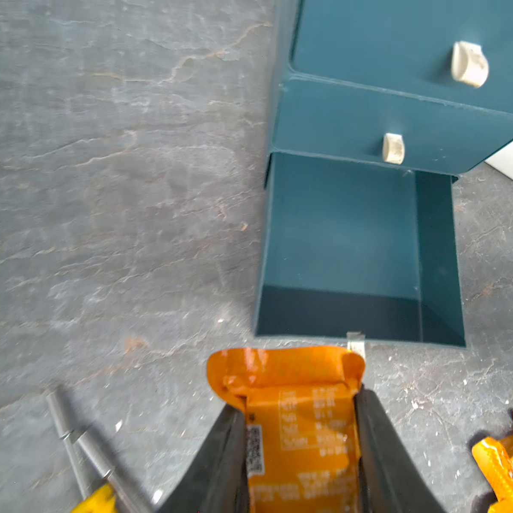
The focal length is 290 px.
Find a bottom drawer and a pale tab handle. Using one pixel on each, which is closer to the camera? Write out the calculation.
Bottom drawer: pixel (359, 259), depth ≈ 31.4 cm
Pale tab handle: pixel (470, 66), depth ≈ 14.4 cm
Comparison: 14.4 < 31.4
Answer: pale tab handle
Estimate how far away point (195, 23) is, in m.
0.354
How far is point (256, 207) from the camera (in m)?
0.308
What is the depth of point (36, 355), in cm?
23.3
